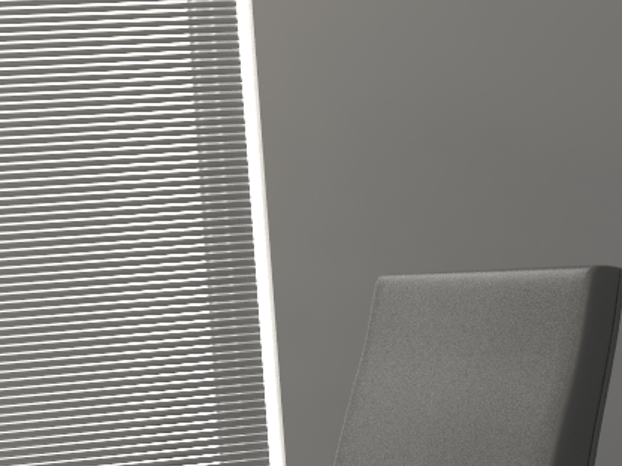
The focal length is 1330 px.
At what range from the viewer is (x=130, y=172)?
310cm

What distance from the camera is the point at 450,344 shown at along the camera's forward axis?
1.71 m

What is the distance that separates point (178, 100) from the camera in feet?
10.3

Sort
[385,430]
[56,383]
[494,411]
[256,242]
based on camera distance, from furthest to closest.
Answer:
[256,242], [56,383], [385,430], [494,411]

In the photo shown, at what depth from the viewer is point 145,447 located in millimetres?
3093

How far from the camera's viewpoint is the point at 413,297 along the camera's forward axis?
1.82 metres

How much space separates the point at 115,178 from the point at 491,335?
1.63m

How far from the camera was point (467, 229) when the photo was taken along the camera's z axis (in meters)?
3.22

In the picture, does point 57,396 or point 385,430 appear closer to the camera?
point 385,430

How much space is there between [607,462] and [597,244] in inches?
21.1

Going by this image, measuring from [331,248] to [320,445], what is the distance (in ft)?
1.53

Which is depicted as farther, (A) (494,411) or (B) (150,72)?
(B) (150,72)

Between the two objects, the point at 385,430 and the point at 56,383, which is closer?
the point at 385,430

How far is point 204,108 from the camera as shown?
3152 millimetres

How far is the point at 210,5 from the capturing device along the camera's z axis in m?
3.16

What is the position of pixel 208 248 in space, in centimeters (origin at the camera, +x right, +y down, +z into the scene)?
(-24, 4, 314)

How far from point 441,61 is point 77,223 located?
0.95m

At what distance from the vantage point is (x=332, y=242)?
3145mm

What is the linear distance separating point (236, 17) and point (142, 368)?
0.87 metres

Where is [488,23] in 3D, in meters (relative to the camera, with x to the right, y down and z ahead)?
(0.43, -0.51, 3.25)

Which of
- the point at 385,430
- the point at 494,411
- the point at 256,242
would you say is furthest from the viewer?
the point at 256,242

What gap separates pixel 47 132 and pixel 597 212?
1.35 meters

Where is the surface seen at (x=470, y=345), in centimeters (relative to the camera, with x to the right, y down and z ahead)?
(20, 14, 167)
